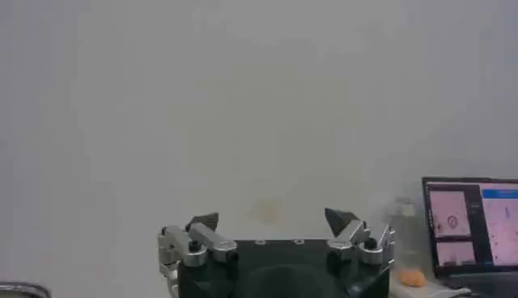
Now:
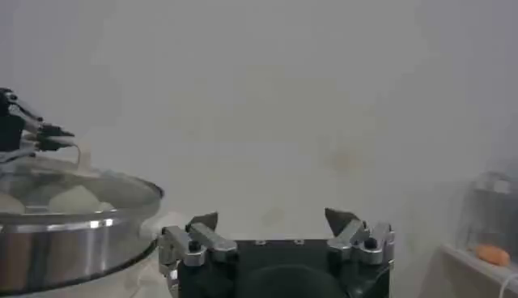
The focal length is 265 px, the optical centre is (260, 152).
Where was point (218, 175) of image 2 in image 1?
[140, 246]
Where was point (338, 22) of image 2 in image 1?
[242, 79]
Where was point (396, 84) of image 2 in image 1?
[304, 130]
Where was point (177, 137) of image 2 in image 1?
[91, 212]
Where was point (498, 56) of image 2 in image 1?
[384, 95]
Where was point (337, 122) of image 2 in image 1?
[256, 173]
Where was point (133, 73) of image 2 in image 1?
[34, 151]
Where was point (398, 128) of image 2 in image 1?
[313, 169]
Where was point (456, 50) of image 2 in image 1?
[349, 94]
